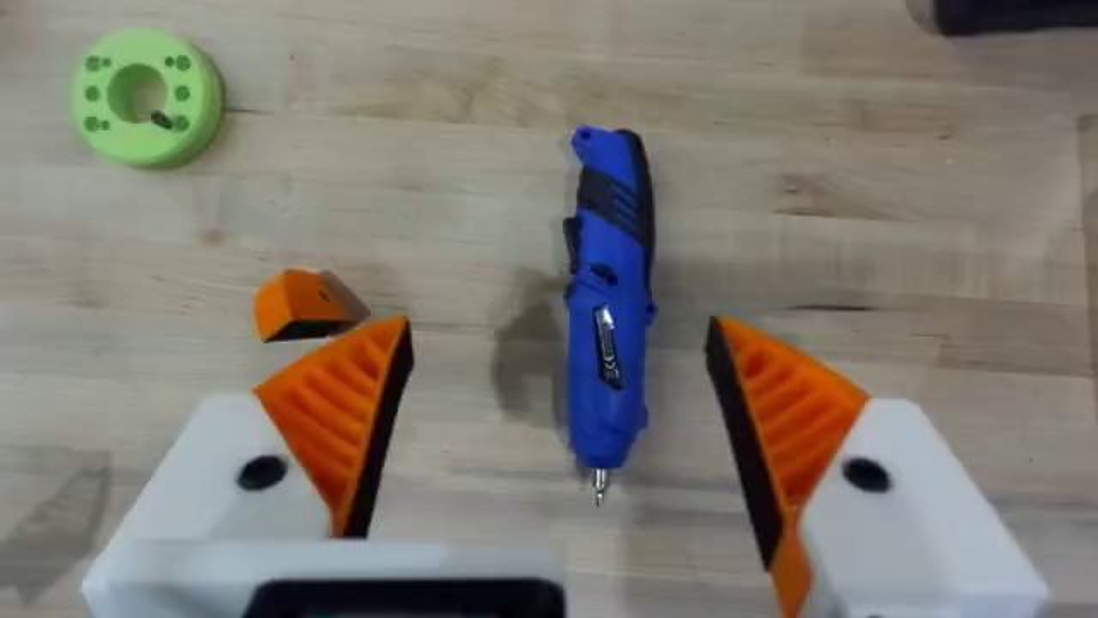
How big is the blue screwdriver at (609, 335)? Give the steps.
True span: about 22.5 cm
Endpoints: (609, 131), (609, 488)
Span in the image = 488 - 131 = 357 px
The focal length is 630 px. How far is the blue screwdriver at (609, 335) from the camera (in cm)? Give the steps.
Distance from the camera = focal length * true span / span in the image = 630 * 22.5 / 357 = 39.7 cm
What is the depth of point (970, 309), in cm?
40.6
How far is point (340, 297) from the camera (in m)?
0.41
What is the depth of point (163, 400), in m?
0.41
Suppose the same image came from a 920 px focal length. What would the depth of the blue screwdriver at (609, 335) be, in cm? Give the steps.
Distance from the camera = focal length * true span / span in the image = 920 * 22.5 / 357 = 58.0 cm
